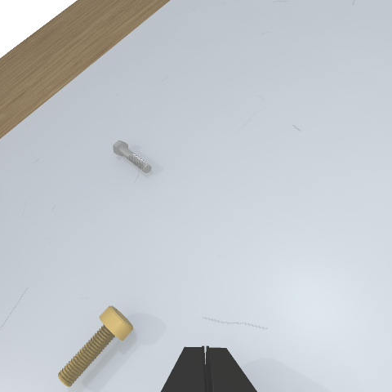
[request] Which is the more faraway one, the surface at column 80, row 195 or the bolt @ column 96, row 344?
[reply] the surface at column 80, row 195
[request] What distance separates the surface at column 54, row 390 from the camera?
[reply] 15.4 cm
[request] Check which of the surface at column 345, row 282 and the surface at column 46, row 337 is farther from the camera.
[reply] the surface at column 46, row 337
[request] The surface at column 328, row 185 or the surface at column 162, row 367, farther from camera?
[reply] the surface at column 328, row 185
